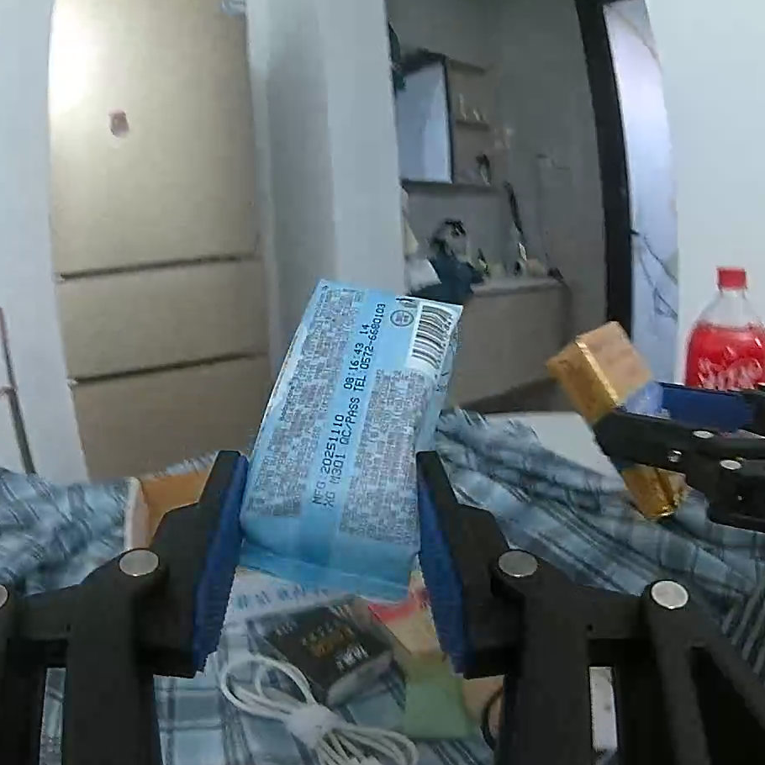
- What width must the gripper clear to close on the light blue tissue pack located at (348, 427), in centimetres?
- roughly 3.4 centimetres
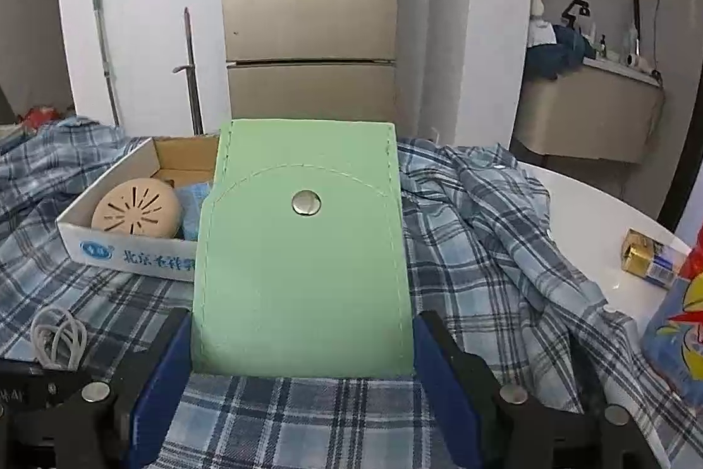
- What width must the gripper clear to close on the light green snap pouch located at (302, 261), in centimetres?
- roughly 6.9 centimetres
